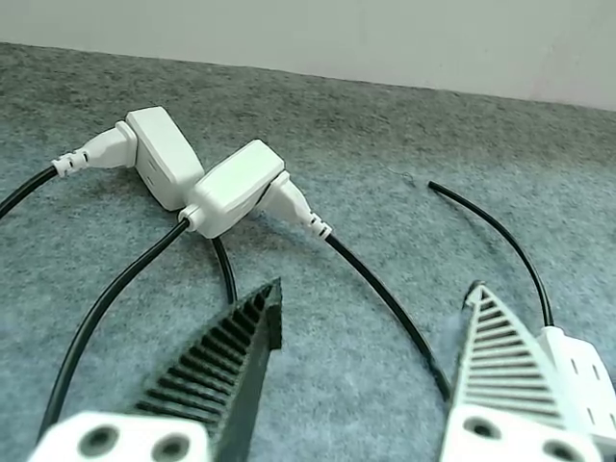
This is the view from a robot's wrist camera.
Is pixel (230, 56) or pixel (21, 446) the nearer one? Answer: Pixel (21, 446).
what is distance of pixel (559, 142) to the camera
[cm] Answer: Roughly 40.0 cm from the viewpoint.
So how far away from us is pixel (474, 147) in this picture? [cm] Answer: About 35.3 cm from the camera.
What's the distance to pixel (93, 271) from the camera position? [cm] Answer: Roughly 18.9 cm from the viewpoint.
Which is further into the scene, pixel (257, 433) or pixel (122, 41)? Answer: I'd go with pixel (122, 41).
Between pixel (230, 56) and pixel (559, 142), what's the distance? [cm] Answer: It comes to 30.2 cm.
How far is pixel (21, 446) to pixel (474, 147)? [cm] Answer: It's about 34.0 cm.
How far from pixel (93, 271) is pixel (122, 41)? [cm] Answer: Somewhere around 19.7 cm.
